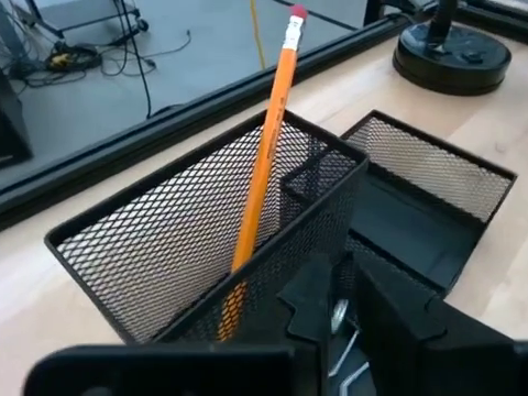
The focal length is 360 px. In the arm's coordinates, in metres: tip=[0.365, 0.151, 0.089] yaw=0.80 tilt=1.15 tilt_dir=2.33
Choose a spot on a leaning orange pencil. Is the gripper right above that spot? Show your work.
Leaning orange pencil: at (262, 154)
Going straight down, the gripper lands at: (308, 378)
Error right in the image ≈ -0.029 m
Error up in the image ≈ 0.061 m
Image right, in the arm's axes = (cos(yaw), sin(yaw)) = (cos(0.80), sin(0.80)) = (0.697, 0.717)
Image up, in the arm's axes = (-sin(yaw), cos(yaw)) = (-0.717, 0.697)
Move = error right * image right + error up * image up = -0.029 * (0.697, 0.717) + 0.061 * (-0.717, 0.697) = (-0.064, 0.022) m
Goal = tip + move = (0.365, 0.151) + (-0.064, 0.022) = (0.301, 0.173) m
Distance to move = sqrt((-0.064)^2 + 0.022^2) = 0.068 m
Lined up (within 0.02 m)? 0.068 >= 0.02, so no
